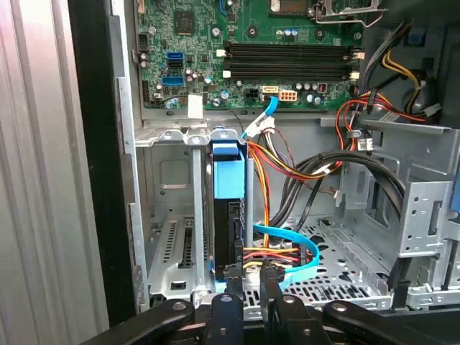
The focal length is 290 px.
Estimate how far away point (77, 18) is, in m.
0.147
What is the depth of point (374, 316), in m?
0.098
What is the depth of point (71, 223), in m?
0.352
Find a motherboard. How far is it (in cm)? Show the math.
Location: (237, 53)
Edge pixels: (139, 55), (361, 55)
Span in pixels = 361 - 139 = 222 px
Real span: about 23.5 cm
Distance = focal length * real span / span in pixels = 290 * 23.5 / 222 = 30.7 cm
